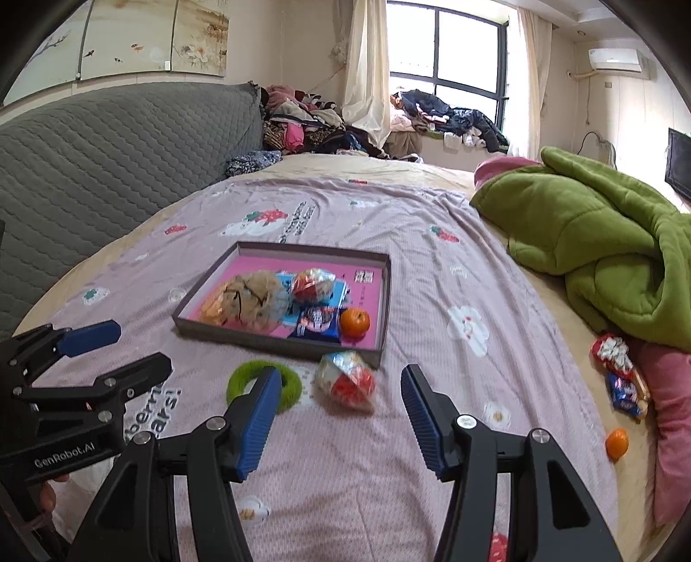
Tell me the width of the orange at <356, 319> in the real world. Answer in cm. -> Just about 3.8 cm.
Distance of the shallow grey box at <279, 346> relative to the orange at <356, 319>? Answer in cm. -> approx 10.0 cm
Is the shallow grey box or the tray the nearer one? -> The shallow grey box is in front.
